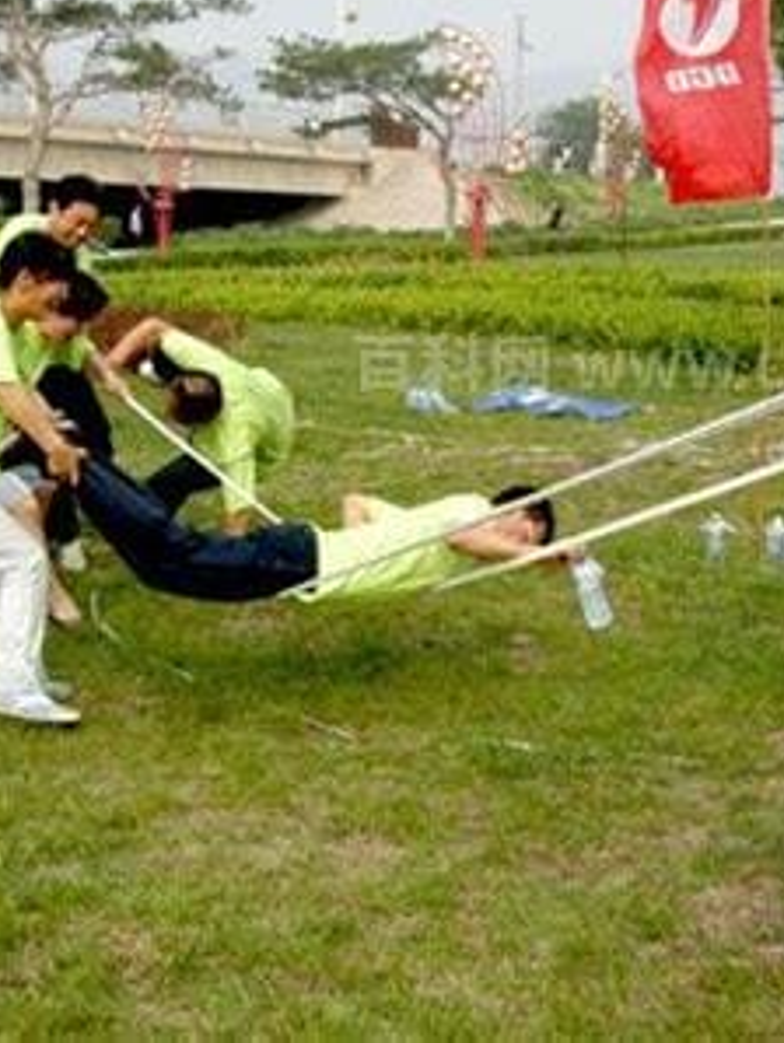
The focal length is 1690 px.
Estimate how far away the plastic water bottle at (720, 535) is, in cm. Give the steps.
Opposite edges: (717, 510), (717, 560)
Actual size ≈ 22.8 cm
Apparent size = 560 − 510 = 50 px
Distance = focal length × actual size / apparent size = 1690 × 22.8 / 50 = 770.6 cm
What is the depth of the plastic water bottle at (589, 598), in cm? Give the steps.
Opposite edges: (583, 556), (602, 630)
Actual size ≈ 23.8 cm
Apparent size = √((602 − 583)² + (630 − 556)²) = 76 px
Distance = focal length × actual size / apparent size = 1690 × 23.8 / 76 = 529.2 cm
